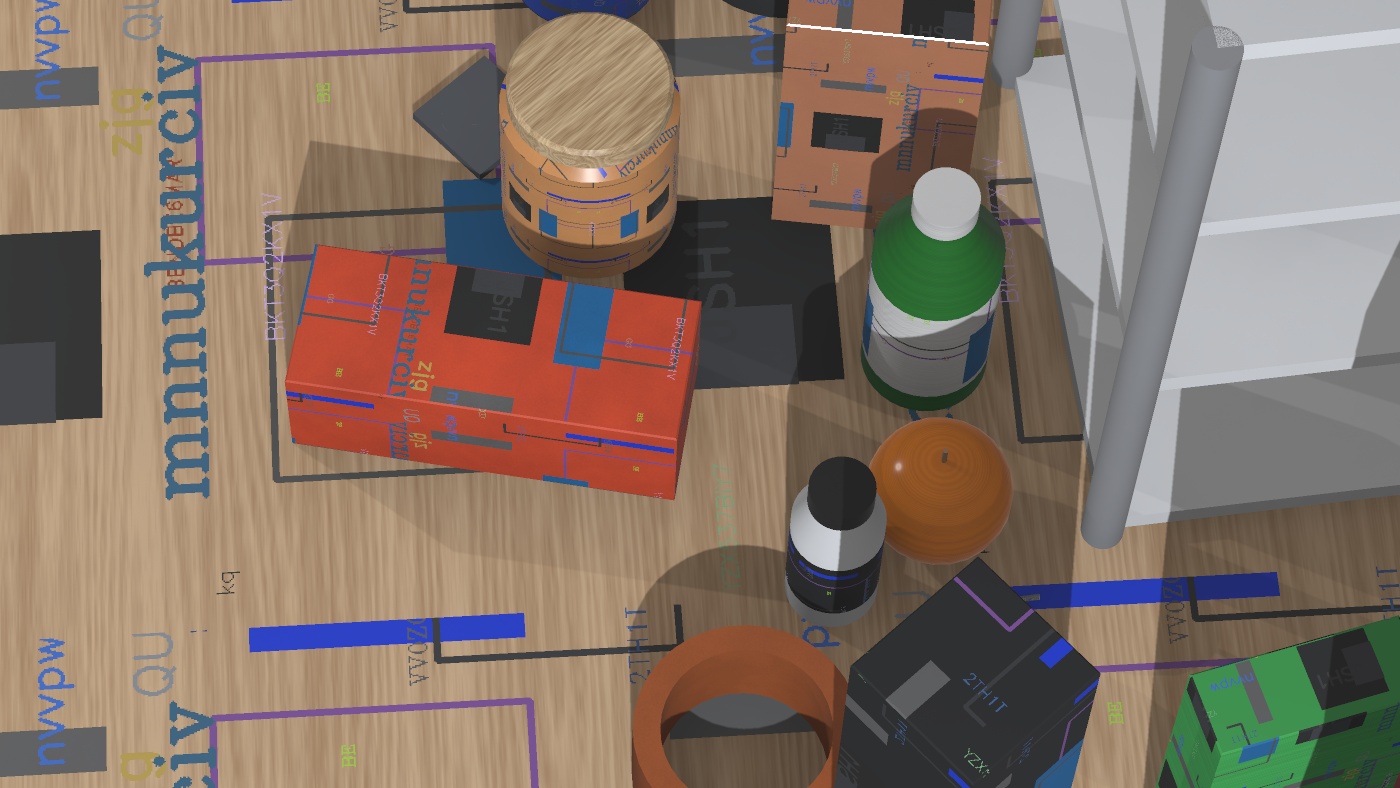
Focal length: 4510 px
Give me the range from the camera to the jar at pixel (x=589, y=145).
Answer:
2.0 metres.
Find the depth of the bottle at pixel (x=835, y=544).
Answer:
2.0 metres.
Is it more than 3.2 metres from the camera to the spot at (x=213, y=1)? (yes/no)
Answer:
No.
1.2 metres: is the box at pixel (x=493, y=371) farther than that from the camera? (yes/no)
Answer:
Yes.
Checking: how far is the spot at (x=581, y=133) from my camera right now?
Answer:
2.0 metres.
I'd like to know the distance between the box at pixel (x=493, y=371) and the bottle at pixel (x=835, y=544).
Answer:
0.2 metres.
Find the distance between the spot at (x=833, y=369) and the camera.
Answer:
2.1 metres.
